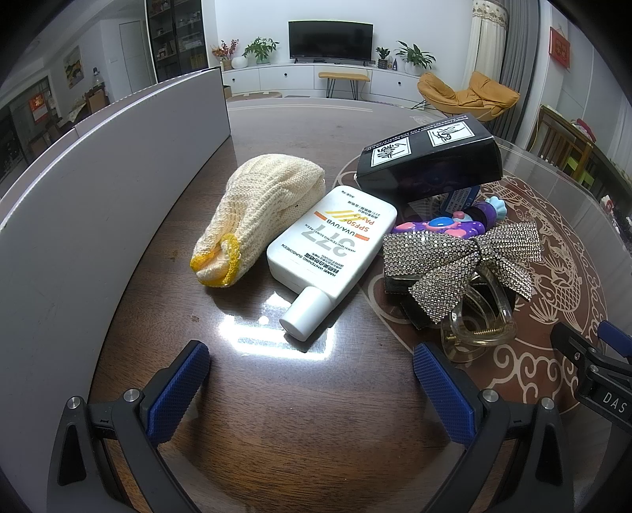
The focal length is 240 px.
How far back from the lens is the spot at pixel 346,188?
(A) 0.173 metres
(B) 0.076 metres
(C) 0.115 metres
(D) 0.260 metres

A

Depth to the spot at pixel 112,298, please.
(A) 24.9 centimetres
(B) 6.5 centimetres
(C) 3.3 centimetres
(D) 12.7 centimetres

D

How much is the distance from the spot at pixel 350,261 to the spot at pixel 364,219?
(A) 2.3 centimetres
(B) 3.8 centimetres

B

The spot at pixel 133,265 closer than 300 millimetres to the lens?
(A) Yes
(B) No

A

